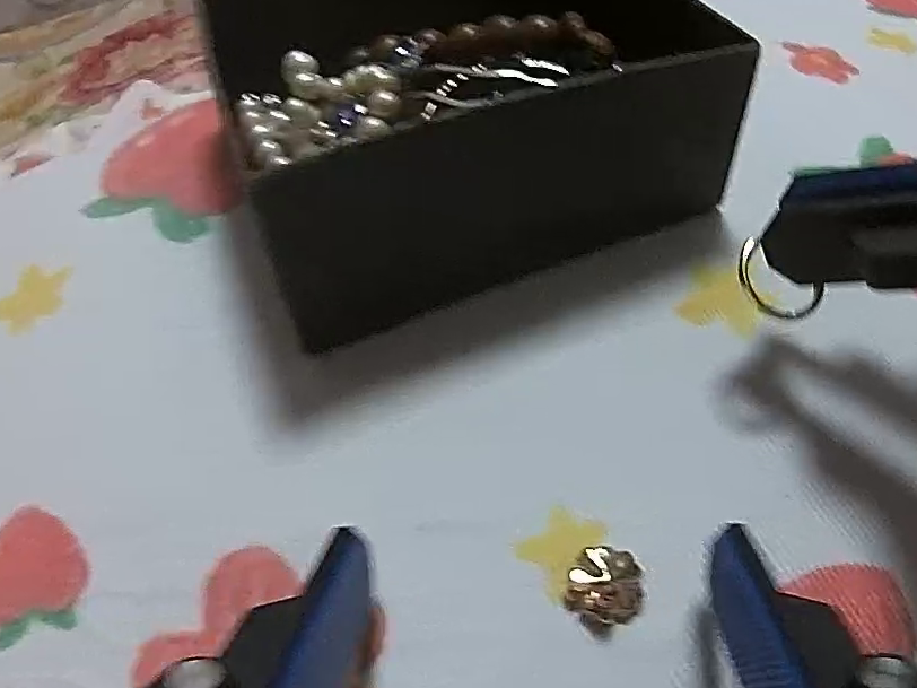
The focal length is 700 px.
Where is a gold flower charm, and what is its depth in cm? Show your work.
Location: (607, 576)
Edges: (567, 581), (644, 596)
Span in pixels = √((644 − 567)² + (596 − 581)²) = 78 px
Actual span ≈ 1.6 cm
Distance from the camera = focal length × actual span ÷ span in pixels = 700 × 1.6 ÷ 78 = 14.4 cm
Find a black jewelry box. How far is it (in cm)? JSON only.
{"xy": [400, 225], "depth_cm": 14.7}
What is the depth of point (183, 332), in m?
0.169
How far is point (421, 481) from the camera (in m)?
0.147
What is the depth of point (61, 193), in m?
0.207
